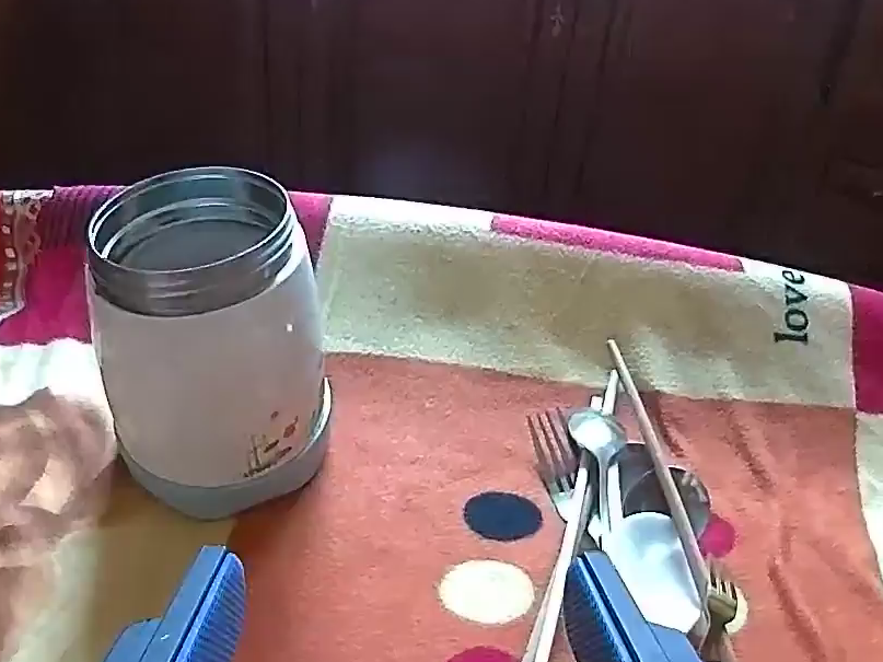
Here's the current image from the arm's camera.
The estimated width of the jar is 0.092 meters.
In this photo, of the pale chopstick at pixel (619,368) and the jar, the one closer to the camera is the jar.
